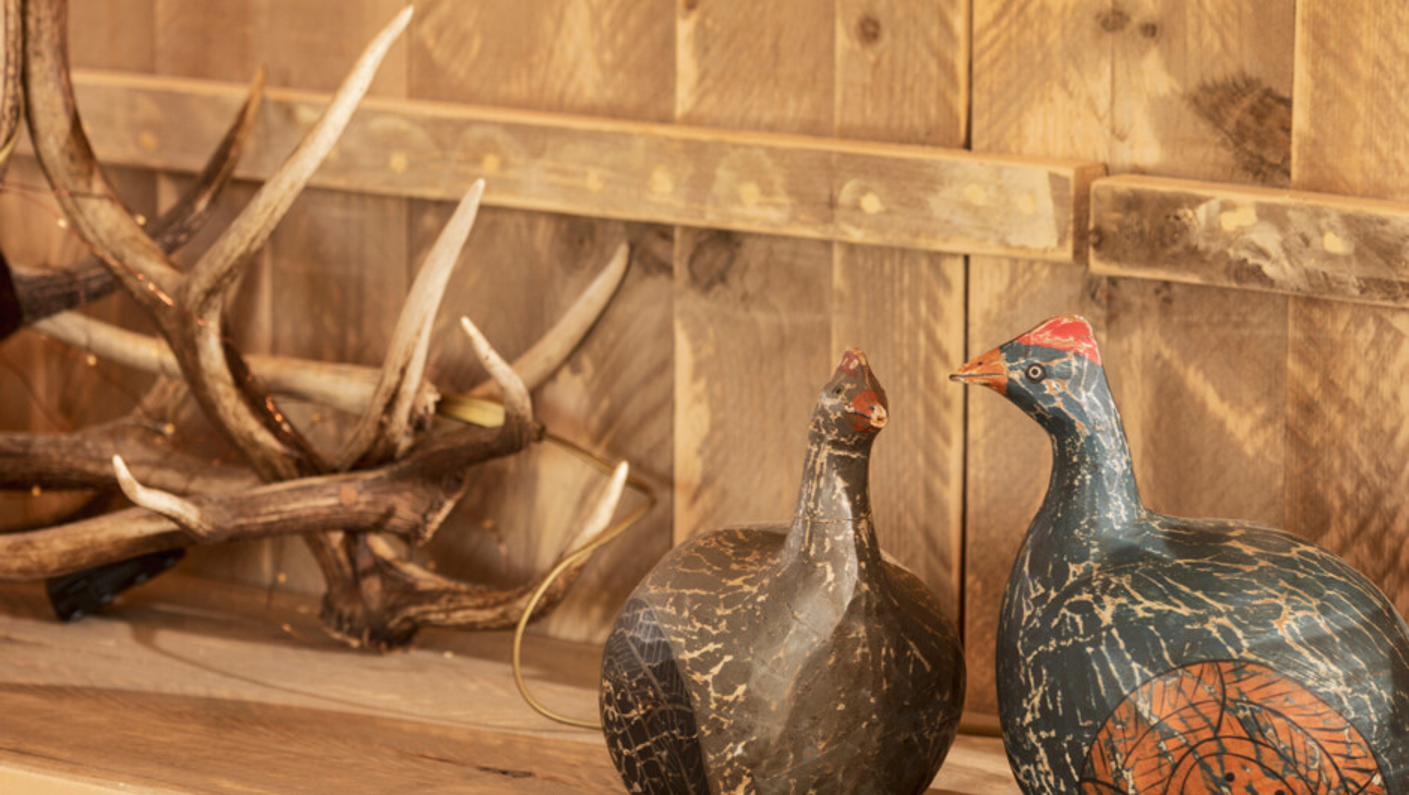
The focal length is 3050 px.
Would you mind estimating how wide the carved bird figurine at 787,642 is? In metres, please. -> 0.19 metres
